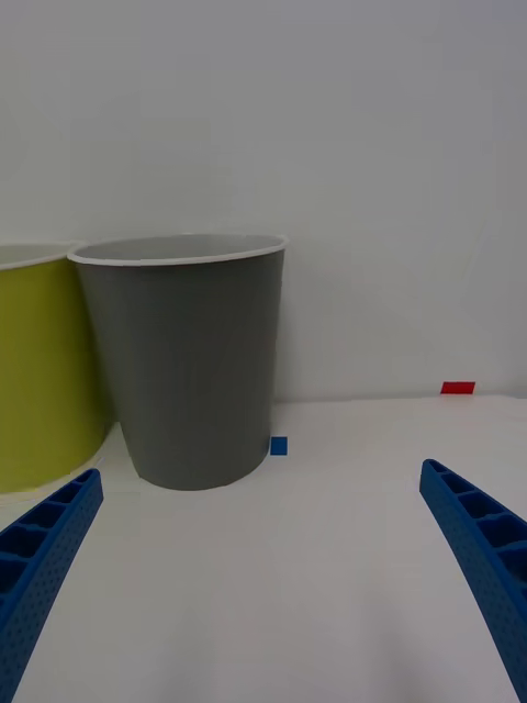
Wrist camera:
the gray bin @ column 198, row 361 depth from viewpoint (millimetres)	369
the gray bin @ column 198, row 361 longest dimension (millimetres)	285
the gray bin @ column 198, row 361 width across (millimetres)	166
